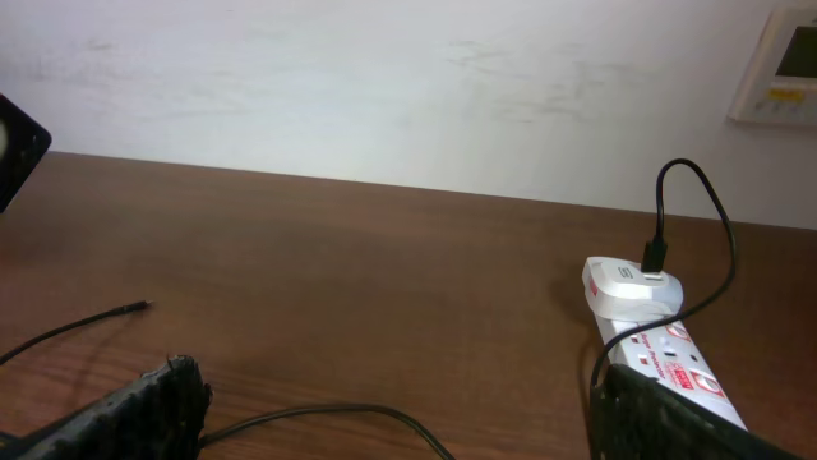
Give the 3D coordinates of the socket strip relative to the camera origin, in mm, with the axis convention x right, y down, z forward.
(192, 93, 310)
pos of the white adapter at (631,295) relative to cam, x right, y down, z forward, in mm
(182, 54, 332)
